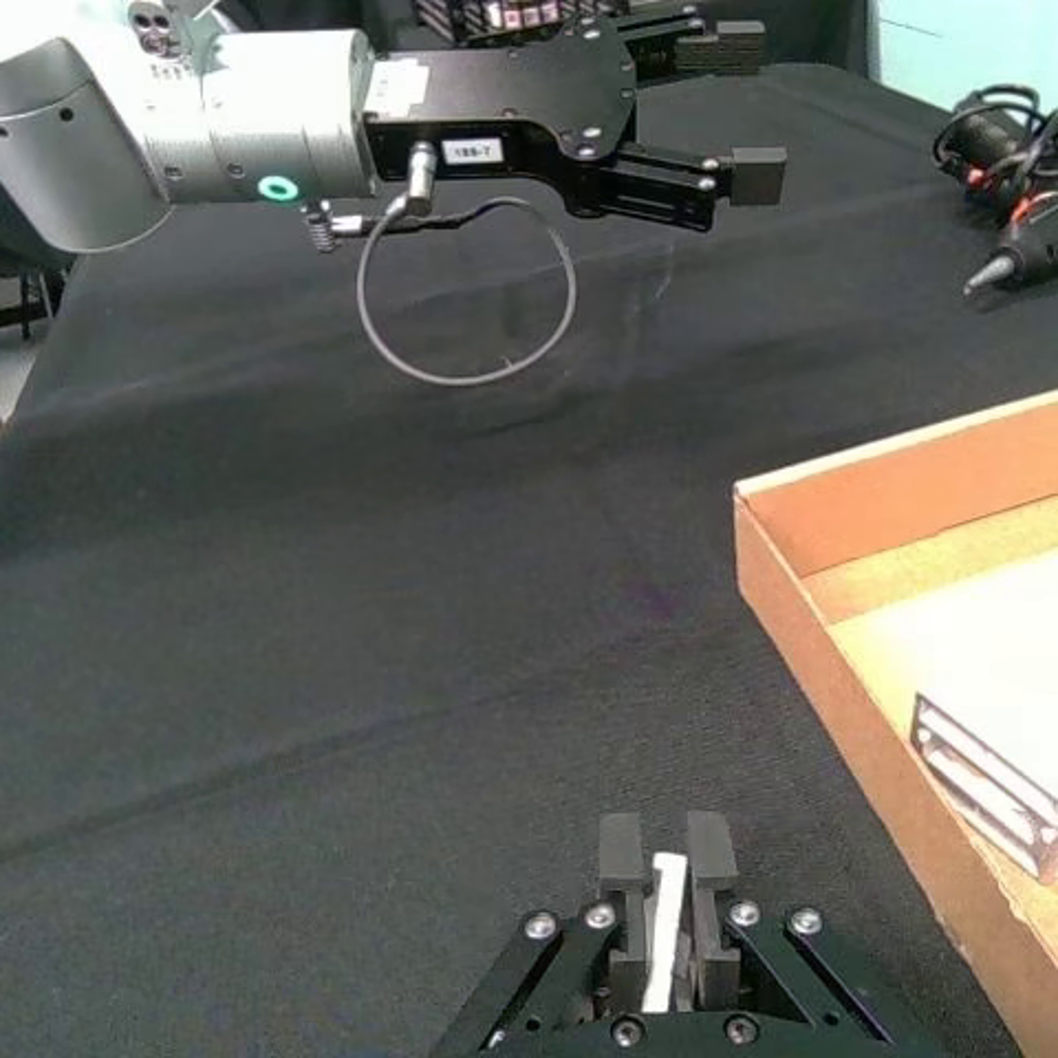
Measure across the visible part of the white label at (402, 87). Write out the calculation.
True span ~ 2.1 cm
Edge pixels: (372, 81), (426, 92)
Apparent span = sqrt((426 - 372)**2 + (92 - 81)**2) = 55 px
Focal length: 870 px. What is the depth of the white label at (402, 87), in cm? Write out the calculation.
Distance from the camera = focal length * true span / apparent span = 870 * 2.1 / 55 = 33.2 cm
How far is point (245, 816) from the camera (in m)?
0.23
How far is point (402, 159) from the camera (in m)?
0.31
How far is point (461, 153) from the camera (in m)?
0.31
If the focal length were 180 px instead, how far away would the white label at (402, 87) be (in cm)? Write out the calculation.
Distance from the camera = focal length * true span / apparent span = 180 * 2.1 / 55 = 6.9 cm
